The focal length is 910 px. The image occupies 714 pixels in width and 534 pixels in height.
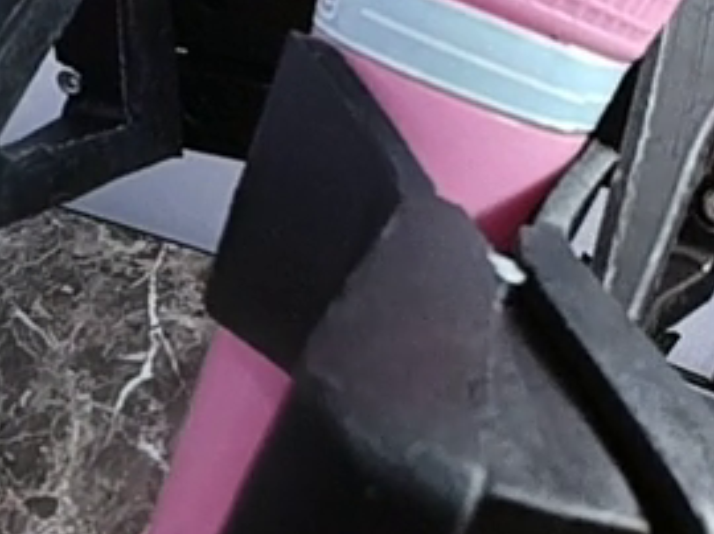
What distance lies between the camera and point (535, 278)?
0.273 feet

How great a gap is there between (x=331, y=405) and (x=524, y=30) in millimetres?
51

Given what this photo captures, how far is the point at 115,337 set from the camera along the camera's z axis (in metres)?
0.558

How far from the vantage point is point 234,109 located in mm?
188

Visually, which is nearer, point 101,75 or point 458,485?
point 458,485

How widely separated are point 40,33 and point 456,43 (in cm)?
7.3

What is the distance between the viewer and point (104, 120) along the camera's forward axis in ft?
0.550

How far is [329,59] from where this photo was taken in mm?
101

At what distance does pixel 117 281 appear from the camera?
0.608 metres

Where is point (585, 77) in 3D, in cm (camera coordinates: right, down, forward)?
(2.5, -2.0, 9.5)

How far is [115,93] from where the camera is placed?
16.9 centimetres

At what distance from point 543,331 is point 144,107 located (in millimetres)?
118

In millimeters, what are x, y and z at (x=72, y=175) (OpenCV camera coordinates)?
(-50, -17, 155)

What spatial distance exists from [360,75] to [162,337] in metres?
0.497

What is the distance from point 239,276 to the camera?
108 mm

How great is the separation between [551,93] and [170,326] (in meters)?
0.518

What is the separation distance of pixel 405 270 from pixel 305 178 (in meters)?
0.028

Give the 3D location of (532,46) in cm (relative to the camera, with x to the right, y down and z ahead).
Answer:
(1.9, -2.3, 9.2)

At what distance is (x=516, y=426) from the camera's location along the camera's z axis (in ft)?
0.211
